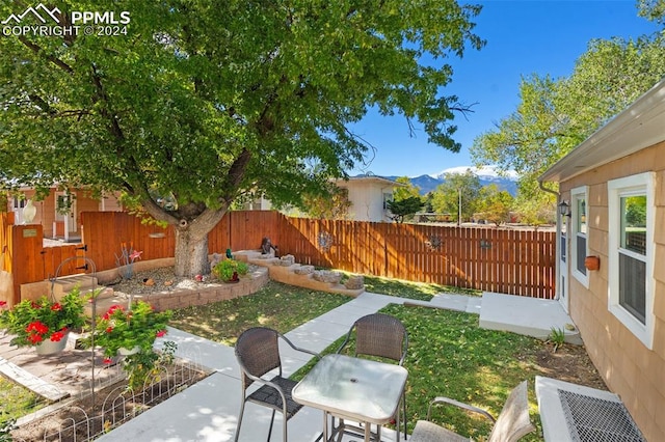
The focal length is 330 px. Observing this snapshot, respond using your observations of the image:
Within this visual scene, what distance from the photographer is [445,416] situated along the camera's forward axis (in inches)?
124

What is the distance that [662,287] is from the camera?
2590 millimetres

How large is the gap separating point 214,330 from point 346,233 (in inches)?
235

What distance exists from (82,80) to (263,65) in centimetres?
284

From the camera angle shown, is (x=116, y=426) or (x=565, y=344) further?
(x=565, y=344)

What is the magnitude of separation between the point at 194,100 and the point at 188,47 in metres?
1.72

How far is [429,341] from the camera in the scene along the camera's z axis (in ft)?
16.5

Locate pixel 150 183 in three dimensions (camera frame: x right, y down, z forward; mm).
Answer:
(-3723, -774, 6676)

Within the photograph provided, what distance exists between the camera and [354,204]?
1664cm

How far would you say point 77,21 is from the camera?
514cm

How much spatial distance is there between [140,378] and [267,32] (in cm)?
509

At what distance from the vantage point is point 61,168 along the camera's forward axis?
19.6 feet

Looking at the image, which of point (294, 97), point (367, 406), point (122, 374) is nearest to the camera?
point (367, 406)

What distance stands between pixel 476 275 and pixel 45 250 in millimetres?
9794

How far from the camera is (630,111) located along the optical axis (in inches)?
77.2

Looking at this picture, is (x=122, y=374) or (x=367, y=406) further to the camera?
(x=122, y=374)

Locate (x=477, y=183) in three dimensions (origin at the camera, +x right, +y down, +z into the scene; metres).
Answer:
(14.14, -3.70, 31.89)

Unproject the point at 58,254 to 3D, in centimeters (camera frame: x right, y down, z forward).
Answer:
(-553, 68, 661)

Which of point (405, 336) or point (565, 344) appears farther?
point (565, 344)

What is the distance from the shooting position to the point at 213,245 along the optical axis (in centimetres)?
1004

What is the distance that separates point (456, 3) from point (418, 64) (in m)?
1.29

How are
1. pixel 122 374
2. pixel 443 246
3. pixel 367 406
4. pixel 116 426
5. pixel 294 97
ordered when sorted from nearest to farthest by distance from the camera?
pixel 367 406, pixel 116 426, pixel 122 374, pixel 294 97, pixel 443 246

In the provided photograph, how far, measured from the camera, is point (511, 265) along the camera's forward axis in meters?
8.26
